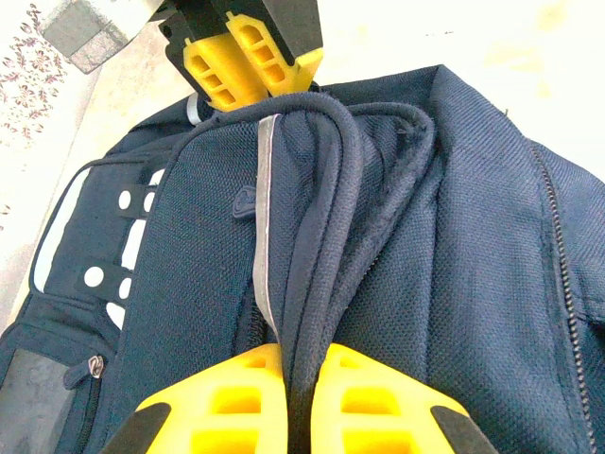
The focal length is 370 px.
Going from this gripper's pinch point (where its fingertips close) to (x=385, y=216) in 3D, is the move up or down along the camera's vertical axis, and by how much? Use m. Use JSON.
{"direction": "up", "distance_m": 0.038}

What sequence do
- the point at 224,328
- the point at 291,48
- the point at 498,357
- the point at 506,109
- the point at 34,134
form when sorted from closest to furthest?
the point at 498,357 → the point at 224,328 → the point at 291,48 → the point at 506,109 → the point at 34,134

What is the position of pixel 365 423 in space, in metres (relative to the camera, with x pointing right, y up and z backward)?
(0.011, -0.031, -0.059)

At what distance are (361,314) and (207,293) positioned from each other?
2.08 inches

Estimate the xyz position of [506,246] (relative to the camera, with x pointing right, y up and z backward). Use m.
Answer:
(0.058, -0.004, -0.102)

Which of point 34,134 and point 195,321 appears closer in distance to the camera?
point 195,321

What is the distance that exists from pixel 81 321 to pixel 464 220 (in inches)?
10.55

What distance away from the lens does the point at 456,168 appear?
105 mm

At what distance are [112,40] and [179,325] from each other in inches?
4.32

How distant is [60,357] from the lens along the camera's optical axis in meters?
0.260

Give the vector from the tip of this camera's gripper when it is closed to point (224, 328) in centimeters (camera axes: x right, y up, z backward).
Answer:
(-2.4, 0.3, -2.5)

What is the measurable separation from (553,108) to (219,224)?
220mm

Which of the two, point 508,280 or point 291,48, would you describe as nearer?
point 508,280

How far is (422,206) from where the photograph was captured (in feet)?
0.339

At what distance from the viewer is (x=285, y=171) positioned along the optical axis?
0.111 m

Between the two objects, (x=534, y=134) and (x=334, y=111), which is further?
(x=534, y=134)

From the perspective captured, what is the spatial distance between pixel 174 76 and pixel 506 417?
477 millimetres

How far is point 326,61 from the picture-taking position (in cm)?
33.6

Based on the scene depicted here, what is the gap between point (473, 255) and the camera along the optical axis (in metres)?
0.097

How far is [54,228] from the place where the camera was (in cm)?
31.8

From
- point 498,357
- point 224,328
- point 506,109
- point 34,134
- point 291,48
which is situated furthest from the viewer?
point 34,134

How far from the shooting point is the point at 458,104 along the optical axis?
116 millimetres

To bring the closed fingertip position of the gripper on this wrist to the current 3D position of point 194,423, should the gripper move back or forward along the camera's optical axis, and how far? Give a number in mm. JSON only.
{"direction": "back", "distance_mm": 35}

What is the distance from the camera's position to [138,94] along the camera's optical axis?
18.82 inches

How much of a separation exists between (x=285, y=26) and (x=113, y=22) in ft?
0.265

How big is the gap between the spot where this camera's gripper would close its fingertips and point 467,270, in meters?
0.050

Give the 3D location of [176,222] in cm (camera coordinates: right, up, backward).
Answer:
(-4.4, 0.3, -13.6)
